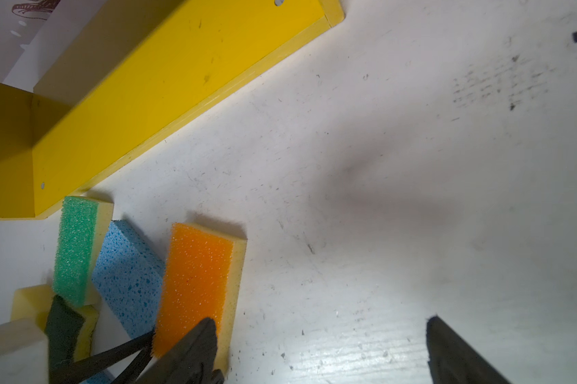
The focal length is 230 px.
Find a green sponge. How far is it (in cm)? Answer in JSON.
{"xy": [86, 215], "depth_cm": 26.7}
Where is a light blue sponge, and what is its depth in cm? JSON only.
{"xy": [128, 273], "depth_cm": 23.9}
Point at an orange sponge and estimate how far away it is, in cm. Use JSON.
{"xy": [205, 254], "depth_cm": 19.1}
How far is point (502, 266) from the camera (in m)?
0.13
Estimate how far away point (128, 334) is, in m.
0.23
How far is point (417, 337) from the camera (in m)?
0.14
